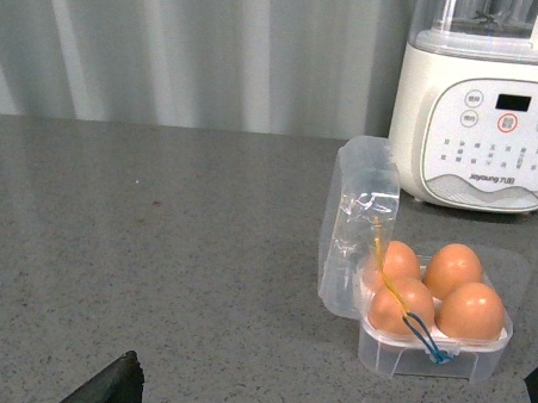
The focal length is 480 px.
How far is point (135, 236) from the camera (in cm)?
46.1
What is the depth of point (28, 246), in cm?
43.5
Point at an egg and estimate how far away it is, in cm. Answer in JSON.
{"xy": [472, 314], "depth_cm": 29.9}
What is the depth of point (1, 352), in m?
0.318
